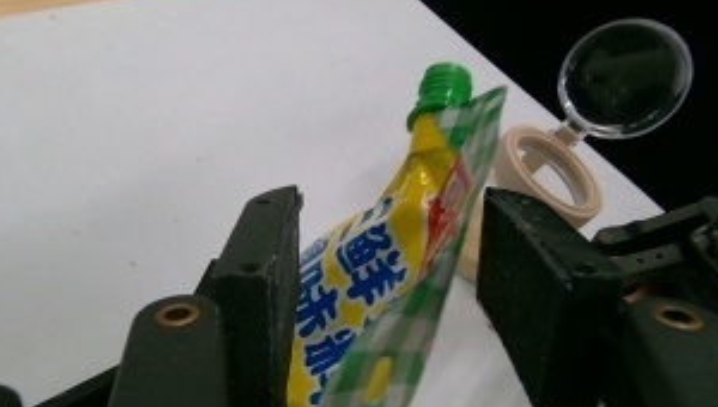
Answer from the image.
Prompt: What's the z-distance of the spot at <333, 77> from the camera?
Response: 46.6 cm.

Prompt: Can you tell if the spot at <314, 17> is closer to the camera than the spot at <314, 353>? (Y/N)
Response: N.

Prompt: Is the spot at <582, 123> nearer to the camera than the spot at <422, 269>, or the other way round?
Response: The spot at <422, 269>.

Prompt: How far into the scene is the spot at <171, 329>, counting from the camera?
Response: 6.7 cm.

